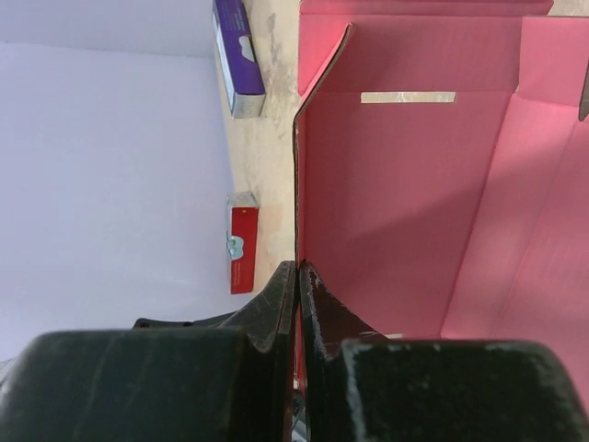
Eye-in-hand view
how far away is the surface at (497, 136) from the surface at (360, 153)
(Unit: inches)
2.1 in
Say the depth of the surface at (497, 136). (Unit: inches)
5.3 in
Is the surface at (481, 267) or the surface at (360, 153) the nearer one?
The surface at (360, 153)
Farther one, the surface at (167, 94) or the surface at (359, 15)?
The surface at (167, 94)
What's the length of the vector from the surface at (9, 191) to the surface at (250, 140)? (Unit: inches)
17.5 in
Estimate the distance between the camera and the surface at (9, 191). (Unit: inches)
24.7 in
